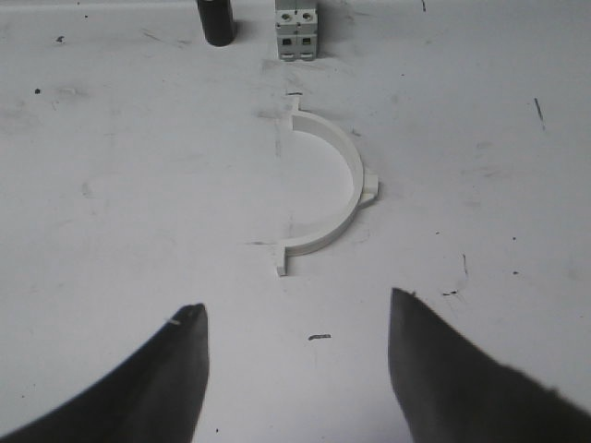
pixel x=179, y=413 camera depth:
3.5 inches
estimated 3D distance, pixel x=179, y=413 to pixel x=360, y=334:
9.4 inches
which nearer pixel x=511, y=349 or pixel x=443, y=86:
pixel x=511, y=349
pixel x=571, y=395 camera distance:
11.5 inches
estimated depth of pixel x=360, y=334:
12.3 inches
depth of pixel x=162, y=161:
15.1 inches
